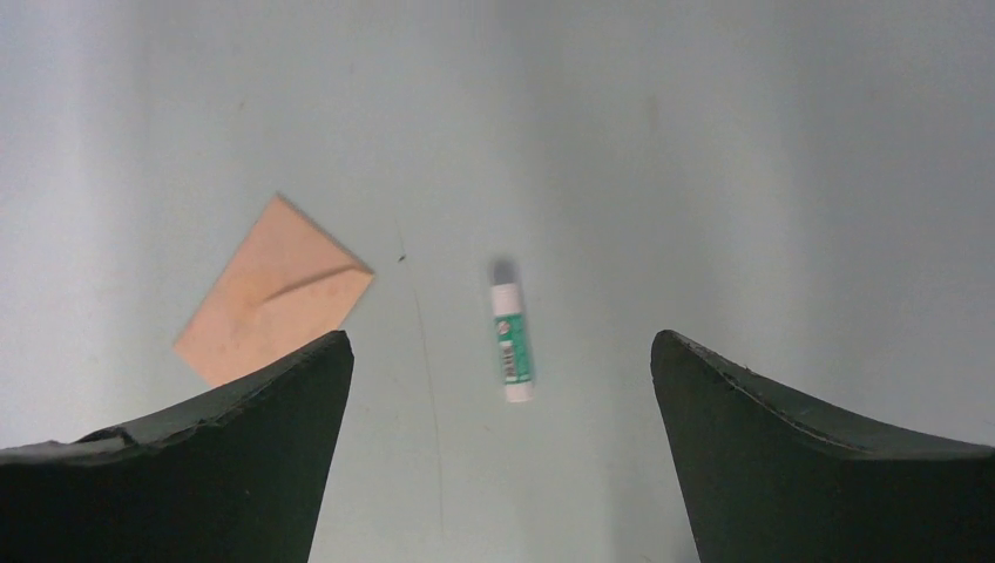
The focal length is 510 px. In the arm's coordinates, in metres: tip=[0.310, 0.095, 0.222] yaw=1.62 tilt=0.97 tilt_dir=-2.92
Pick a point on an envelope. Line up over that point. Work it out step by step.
Envelope: pixel (272, 298)
Going straight down, the gripper lands at: (575, 326)
Offset right in the image ≈ -0.242 m
Offset up in the image ≈ 0.023 m
Image right, in the arm's axes = (cos(yaw), sin(yaw)) = (cos(1.62), sin(1.62)) = (-0.049, 0.999)
Image up, in the arm's axes = (-sin(yaw), cos(yaw)) = (-0.999, -0.049)
Move = offset right × image right + offset up × image up = -0.242 × (-0.049, 0.999) + 0.023 × (-0.999, -0.049) = (-0.011, -0.243) m
New position = tip + move = (0.310, 0.095) + (-0.011, -0.243) = (0.299, -0.148) m
Distance to move = √((-0.011)² + (-0.243)²) = 0.243 m
Lined up to begin with (within 0.02 m)? 0.243 ≥ 0.02, so no
